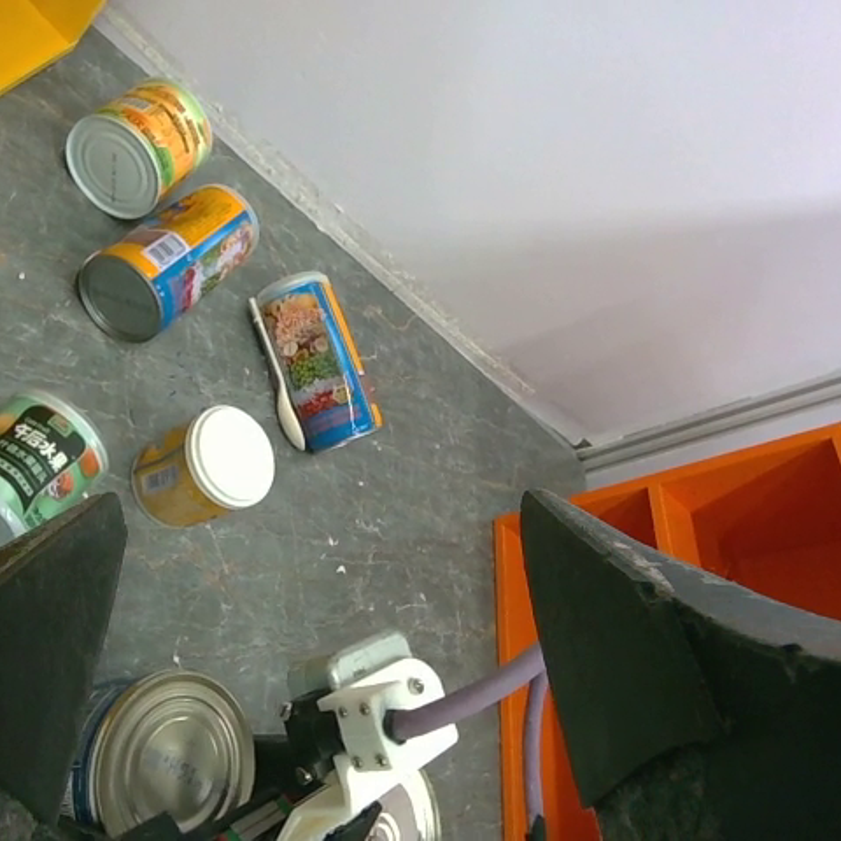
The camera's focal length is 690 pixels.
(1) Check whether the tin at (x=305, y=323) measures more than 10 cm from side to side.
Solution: No.
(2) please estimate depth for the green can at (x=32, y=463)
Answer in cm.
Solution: 34.1 cm.
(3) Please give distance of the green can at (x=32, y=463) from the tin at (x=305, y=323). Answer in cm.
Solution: 27.6 cm.
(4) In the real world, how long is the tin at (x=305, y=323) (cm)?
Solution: 14.4 cm.
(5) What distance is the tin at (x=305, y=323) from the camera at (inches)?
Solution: 22.2 in.
